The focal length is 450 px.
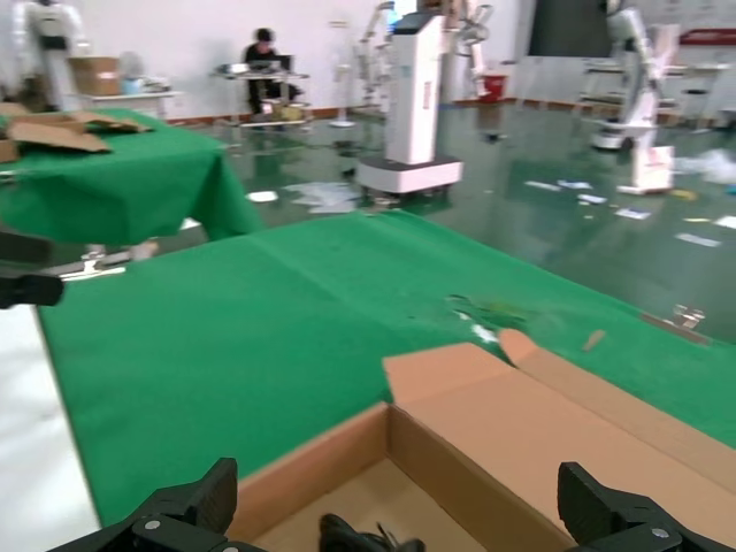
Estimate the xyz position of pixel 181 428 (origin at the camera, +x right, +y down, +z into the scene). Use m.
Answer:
(-0.156, 0.123, 0.368)

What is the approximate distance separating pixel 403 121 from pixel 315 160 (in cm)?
132.5

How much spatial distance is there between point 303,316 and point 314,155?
150.07 inches

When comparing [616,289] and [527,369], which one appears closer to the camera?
[527,369]

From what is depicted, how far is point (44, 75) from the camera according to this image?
3.84 metres

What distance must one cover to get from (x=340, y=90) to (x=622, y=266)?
172.22 inches

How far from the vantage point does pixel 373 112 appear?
18.291 feet

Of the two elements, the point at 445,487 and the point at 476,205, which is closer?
the point at 445,487

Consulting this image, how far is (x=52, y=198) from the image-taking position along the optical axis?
1.04 m

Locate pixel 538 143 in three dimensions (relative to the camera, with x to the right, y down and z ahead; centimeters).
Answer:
(176.0, -142.0, 469.1)

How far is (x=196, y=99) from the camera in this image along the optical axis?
15.928 ft

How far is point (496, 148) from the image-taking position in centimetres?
449.6

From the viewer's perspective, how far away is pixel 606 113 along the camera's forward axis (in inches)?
205.44

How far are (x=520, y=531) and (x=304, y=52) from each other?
5.79 metres

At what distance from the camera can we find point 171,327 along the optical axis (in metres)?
0.49

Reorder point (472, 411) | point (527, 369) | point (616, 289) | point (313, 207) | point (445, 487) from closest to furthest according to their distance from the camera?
point (445, 487)
point (472, 411)
point (527, 369)
point (616, 289)
point (313, 207)

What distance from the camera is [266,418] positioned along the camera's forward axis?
383mm

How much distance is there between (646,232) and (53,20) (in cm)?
487.0

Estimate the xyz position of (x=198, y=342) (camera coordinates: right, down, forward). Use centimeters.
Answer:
(-18.1, 6.6, 47.3)

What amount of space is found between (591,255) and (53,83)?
4.49 metres

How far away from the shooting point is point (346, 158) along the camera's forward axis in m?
4.12

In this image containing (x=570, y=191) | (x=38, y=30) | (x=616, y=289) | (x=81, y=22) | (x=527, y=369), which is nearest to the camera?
(x=527, y=369)

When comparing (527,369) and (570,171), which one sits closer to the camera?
(527,369)
